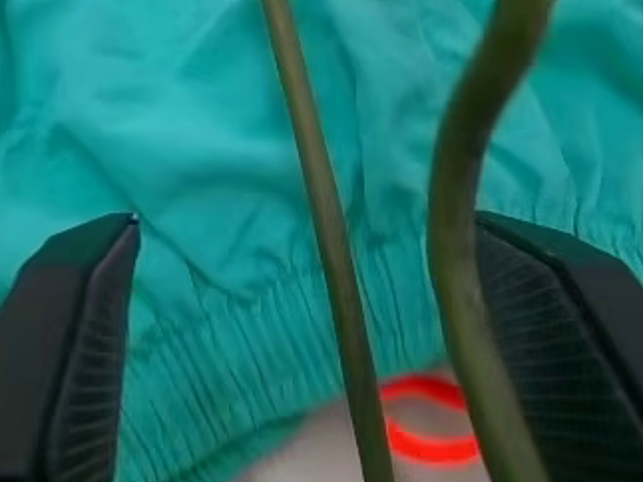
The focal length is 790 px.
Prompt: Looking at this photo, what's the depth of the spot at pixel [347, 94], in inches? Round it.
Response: 6 inches.

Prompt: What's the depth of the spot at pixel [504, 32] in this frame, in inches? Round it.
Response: 3 inches.

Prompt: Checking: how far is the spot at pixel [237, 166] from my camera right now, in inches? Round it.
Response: 6 inches.

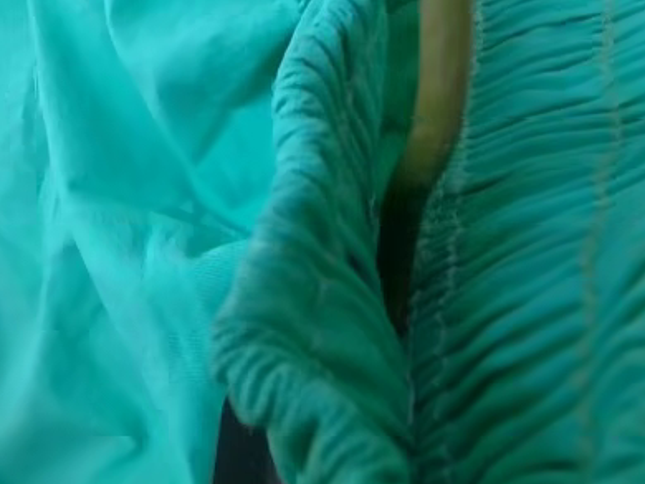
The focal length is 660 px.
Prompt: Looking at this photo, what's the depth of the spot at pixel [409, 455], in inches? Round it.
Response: 3 inches.

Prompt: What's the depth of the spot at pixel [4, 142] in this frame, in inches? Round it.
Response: 6 inches.

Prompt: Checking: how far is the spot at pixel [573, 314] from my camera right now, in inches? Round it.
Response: 3 inches.

